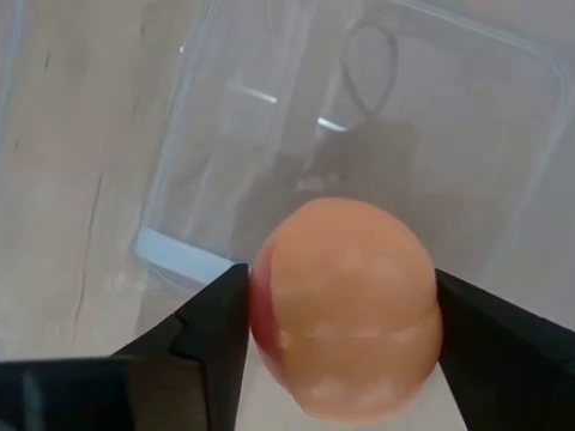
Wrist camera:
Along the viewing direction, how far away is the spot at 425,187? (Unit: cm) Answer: Maybe 12.7 centimeters.
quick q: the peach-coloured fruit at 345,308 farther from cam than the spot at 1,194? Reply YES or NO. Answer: NO
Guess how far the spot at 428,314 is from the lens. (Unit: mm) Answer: 87 millimeters or so.
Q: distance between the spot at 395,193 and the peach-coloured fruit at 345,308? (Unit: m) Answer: Straight line: 0.058 meters.
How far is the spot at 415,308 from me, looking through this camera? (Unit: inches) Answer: It's 3.3 inches away.
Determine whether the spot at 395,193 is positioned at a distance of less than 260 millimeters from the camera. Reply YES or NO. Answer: YES
